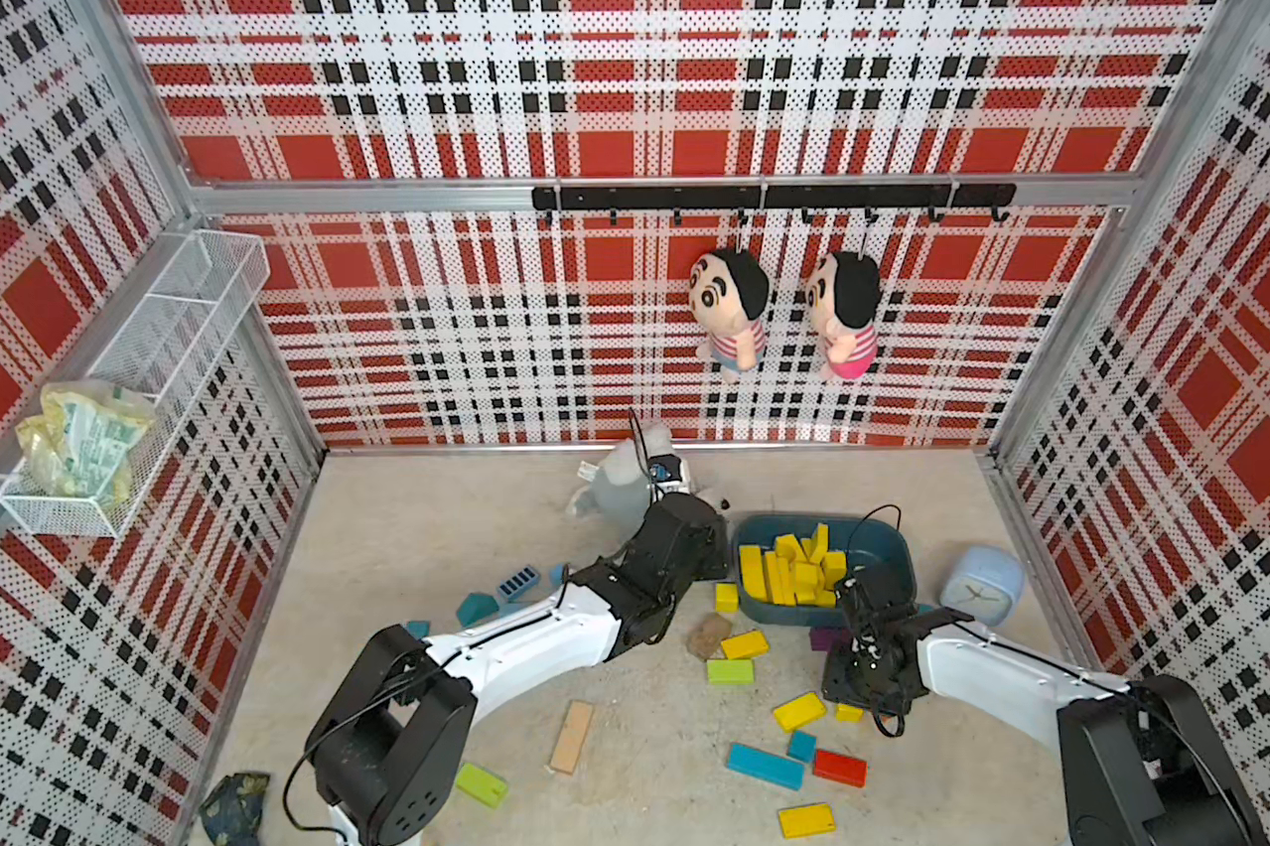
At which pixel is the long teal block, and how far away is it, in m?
(754, 763), 0.892 m
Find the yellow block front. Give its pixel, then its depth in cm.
(809, 820), 84.6 cm
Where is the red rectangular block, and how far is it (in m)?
(849, 773), 0.886 m
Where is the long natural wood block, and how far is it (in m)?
(566, 758), 0.892 m
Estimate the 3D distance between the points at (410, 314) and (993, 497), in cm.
96.6
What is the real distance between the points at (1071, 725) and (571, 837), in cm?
56.4
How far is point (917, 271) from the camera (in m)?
1.03
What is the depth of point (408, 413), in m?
1.23
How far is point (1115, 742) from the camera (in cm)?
46.6
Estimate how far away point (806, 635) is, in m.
1.01
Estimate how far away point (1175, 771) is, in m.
0.50
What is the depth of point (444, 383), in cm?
118.5
